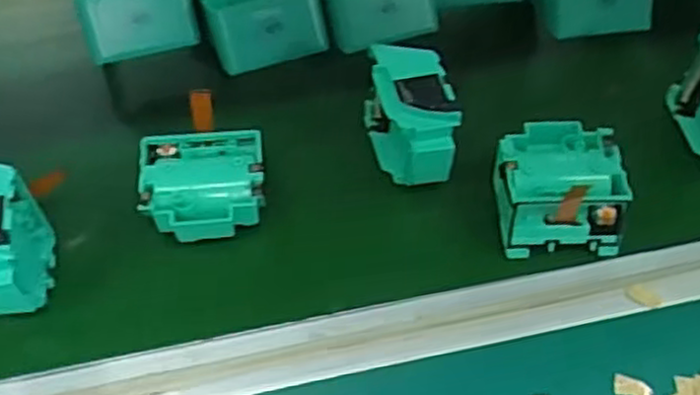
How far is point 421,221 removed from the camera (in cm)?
48.7

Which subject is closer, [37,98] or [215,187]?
[215,187]

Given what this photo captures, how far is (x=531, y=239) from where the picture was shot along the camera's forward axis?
1.498ft

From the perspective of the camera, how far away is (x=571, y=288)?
1.474 feet

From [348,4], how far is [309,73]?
3.21 inches

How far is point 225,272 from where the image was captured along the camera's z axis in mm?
472

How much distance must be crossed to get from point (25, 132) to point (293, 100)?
19.4 centimetres

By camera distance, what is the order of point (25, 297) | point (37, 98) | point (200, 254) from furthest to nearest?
1. point (37, 98)
2. point (200, 254)
3. point (25, 297)

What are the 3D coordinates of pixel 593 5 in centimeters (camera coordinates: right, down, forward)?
(17.4, -13.8, 52.8)

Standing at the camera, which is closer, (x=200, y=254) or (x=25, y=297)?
(x=25, y=297)

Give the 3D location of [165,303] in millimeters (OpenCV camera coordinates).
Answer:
(-116, 67, 462)

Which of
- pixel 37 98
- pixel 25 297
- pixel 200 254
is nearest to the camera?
pixel 25 297

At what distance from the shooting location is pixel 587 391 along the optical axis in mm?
417

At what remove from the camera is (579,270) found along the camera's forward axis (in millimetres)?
456

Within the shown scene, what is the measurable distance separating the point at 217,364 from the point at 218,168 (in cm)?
11.9

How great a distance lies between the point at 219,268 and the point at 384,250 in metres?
0.107

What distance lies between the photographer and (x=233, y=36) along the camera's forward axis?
51.0 centimetres

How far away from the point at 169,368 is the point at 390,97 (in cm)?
20.5

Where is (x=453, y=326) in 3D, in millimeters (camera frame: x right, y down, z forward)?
(61, 77, 437)

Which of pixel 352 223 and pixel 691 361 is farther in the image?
pixel 352 223

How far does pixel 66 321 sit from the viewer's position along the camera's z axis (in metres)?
0.447

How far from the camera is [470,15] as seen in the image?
591mm

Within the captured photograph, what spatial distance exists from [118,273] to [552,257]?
0.272m
